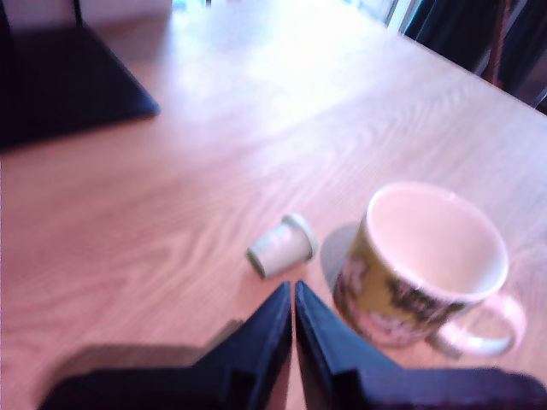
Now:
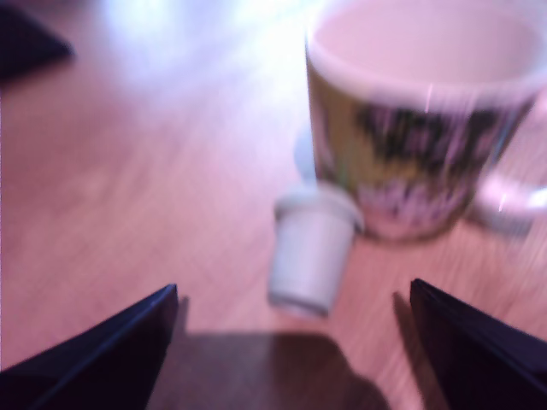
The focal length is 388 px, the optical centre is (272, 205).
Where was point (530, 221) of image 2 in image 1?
[463, 349]
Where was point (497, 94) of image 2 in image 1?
[466, 299]
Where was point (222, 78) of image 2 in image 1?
[274, 173]
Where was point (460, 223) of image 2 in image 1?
[421, 341]
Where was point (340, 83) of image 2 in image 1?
[384, 262]
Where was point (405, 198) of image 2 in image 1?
[398, 327]
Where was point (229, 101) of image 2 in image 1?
[278, 196]
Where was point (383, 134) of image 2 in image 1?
[400, 296]
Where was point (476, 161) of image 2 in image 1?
[444, 320]
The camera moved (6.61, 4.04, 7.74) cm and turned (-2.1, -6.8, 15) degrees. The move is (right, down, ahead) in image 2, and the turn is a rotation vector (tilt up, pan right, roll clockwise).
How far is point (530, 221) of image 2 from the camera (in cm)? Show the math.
Same point in image 1: (463, 349)
Lens distortion: small
Corrected for the turn = (463, 349) rotated by (2.1, 6.8, -15) degrees = (553, 280)
Parallax in y = 280 - 221 = 59 px
Pixels from centre = 280 - 205 = 75 px
Depth = (focal length * move down - pixels from centre * move ahead) / parallax = (388 * 4.04 - 75 * 7.74) / 59 = (1567.52 - 580.5) / 59 = 987.02 / 59 = 16.7 cm
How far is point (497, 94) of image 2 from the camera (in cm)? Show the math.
Same point in image 1: (466, 299)
Lens distortion: small
Corrected for the turn = (466, 299) rotated by (2.1, 6.8, -15) degrees = (543, 227)
Parallax in y = 227 - 94 = 133 px
Pixels from centre = 227 - 205 = 22 px
Depth = (focal length * move down - pixels from centre * move ahead) / parallax = (388 * 4.04 - 22 * 7.74) / 133 = (1567.52 - 170.28) / 133 = 1397.24 / 133 = 10.5 cm
